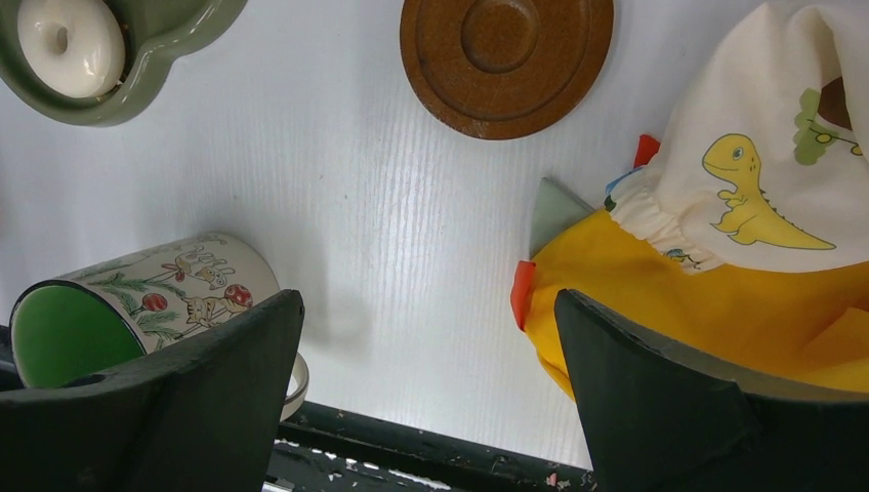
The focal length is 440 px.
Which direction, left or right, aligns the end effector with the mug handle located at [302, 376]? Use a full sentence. To center on the mug handle located at [302, 376], the arm must translate left.
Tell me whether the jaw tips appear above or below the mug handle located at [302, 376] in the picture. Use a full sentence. In the picture, the jaw tips are above the mug handle located at [302, 376].
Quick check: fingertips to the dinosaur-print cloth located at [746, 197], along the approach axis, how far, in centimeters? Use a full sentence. Projected onto the approach axis, the distance from the fingertips to the dinosaur-print cloth located at [746, 197] comes to 3.5 cm.
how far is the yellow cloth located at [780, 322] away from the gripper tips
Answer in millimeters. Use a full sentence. Measured from the fingertips, the yellow cloth located at [780, 322] is 190 mm away.
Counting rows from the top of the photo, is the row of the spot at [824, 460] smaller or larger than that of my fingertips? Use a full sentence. The row number is larger for the spot at [824, 460].
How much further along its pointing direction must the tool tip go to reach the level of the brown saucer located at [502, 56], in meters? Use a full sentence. The forward distance from the fingertips along the tool axis to the brown saucer located at [502, 56] is 0.144 m.
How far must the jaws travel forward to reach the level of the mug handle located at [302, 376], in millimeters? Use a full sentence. To be level with the mug handle located at [302, 376], the gripper must still advance 34 mm.
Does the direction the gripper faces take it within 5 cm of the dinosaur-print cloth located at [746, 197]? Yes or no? no
